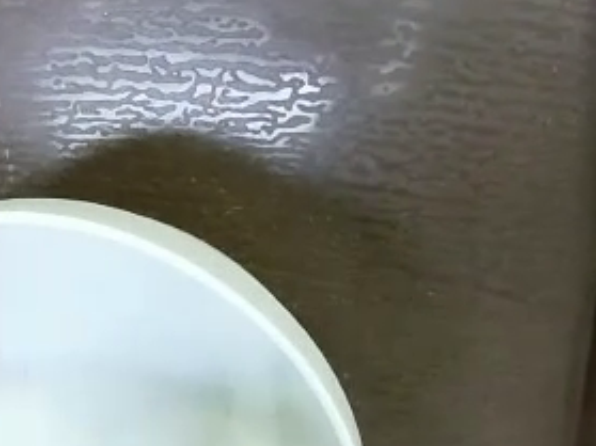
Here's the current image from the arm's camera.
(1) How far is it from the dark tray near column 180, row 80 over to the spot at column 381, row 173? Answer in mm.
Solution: 46 millimeters
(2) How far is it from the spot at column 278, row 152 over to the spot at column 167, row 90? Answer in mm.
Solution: 26 millimeters
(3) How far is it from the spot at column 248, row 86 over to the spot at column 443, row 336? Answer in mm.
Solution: 70 millimeters
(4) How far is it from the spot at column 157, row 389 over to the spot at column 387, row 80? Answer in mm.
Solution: 78 millimeters
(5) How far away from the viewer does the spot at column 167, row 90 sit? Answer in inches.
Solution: 6.3 inches
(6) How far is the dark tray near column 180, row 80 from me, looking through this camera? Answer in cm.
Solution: 15.8 centimeters
